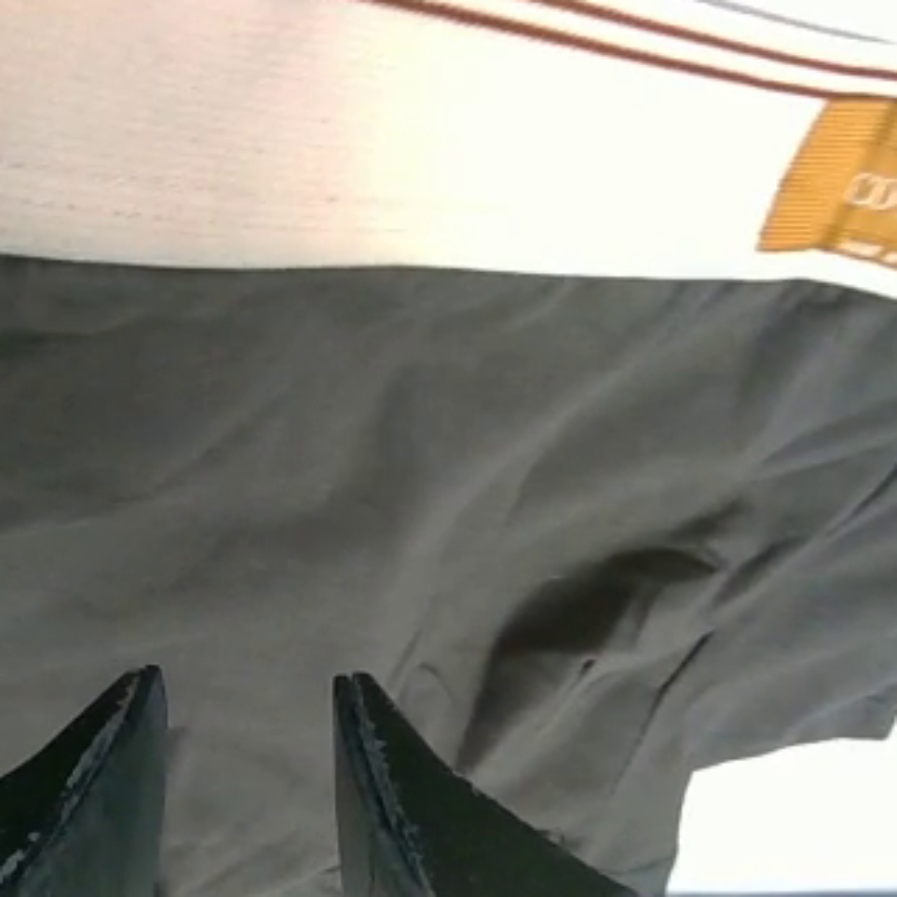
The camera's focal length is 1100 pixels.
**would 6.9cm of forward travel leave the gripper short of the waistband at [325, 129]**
No

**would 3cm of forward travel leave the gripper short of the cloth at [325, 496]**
Yes

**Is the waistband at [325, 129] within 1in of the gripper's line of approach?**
No

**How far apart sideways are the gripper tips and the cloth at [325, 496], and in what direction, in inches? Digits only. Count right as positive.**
0.4

